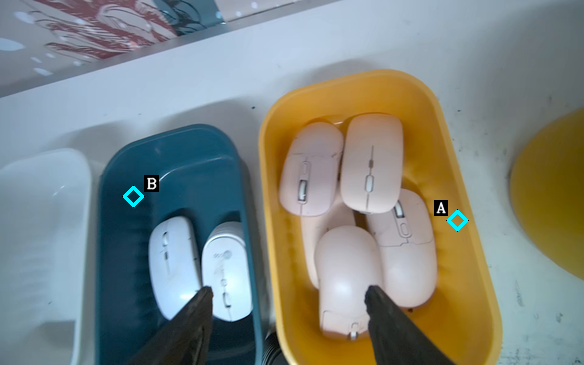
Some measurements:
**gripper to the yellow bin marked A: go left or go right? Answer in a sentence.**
The yellow bin marked A lies to the gripper's right.

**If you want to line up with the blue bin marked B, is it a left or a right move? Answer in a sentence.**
With respect to the fingers, the blue bin marked B is located on the left.

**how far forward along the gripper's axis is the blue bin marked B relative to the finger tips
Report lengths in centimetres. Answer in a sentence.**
Along where the gripper points, the separation between its tips and the blue bin marked B is 15 centimeters.

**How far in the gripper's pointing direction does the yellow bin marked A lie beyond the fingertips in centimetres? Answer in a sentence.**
Counting only the direction the gripper points, the yellow bin marked A is ahead of the jaw tips by 7 centimeters.

